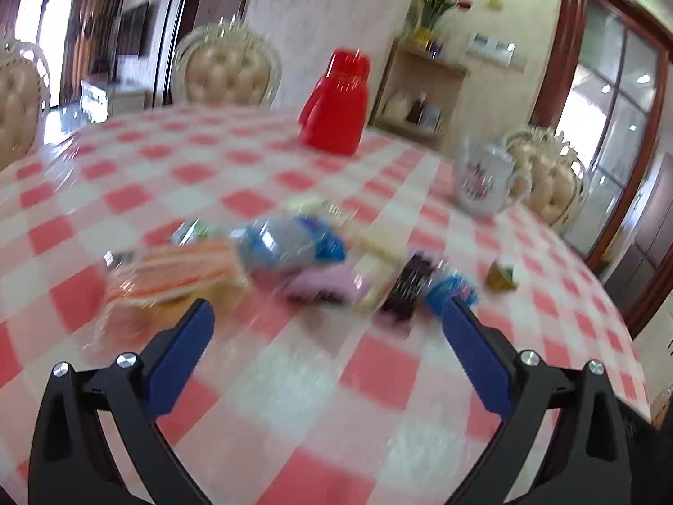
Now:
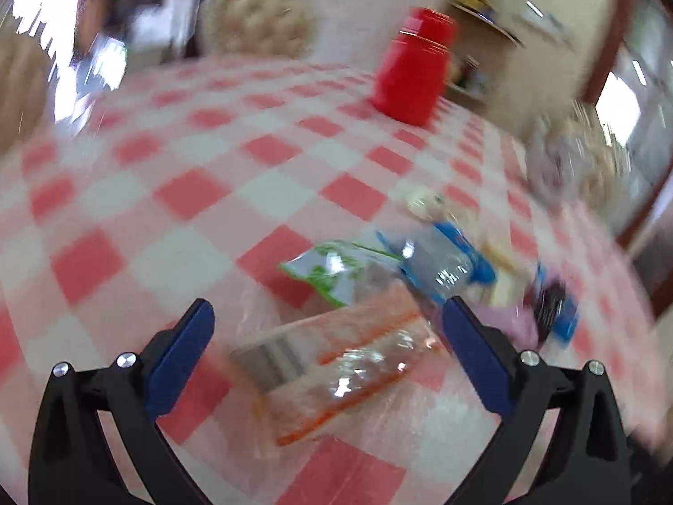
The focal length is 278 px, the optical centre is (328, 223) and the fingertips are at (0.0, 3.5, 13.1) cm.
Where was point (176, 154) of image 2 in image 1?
[125, 173]
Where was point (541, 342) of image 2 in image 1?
[403, 312]
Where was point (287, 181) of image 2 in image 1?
[197, 192]
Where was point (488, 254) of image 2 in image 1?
[361, 244]
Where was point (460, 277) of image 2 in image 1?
[300, 249]
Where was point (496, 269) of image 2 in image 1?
[357, 252]
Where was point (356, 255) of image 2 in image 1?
[210, 228]
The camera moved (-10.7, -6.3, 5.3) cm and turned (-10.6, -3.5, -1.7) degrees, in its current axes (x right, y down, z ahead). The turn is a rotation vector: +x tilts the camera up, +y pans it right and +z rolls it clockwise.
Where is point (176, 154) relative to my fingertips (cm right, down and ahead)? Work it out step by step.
Same point in image 1: (125, 173)
Lens distortion: too large to triangulate
Depth by eye ≈ 26.1 cm
Right of the camera ≈ -16.4 cm
Down from the camera ≈ -7.4 cm
From the fingertips = (right, down, depth) - fingertips = (-16.4, -7.4, 26.1) - (0.0, 3.5, 13.1) = (-16.4, -10.9, 13.0) cm
Between the fingers? no
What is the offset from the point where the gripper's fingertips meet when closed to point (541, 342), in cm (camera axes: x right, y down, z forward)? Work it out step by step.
Same point in image 1: (403, 312)
Lens distortion: too large to triangulate
Depth by eye ≈ 17.2 cm
Right of the camera ≈ 18.5 cm
Down from the camera ≈ 10.4 cm
From the fingertips = (right, down, depth) - fingertips = (18.5, 10.4, 17.2) - (0.0, 3.5, 13.1) = (18.5, 6.9, 4.1) cm
Between the fingers? no
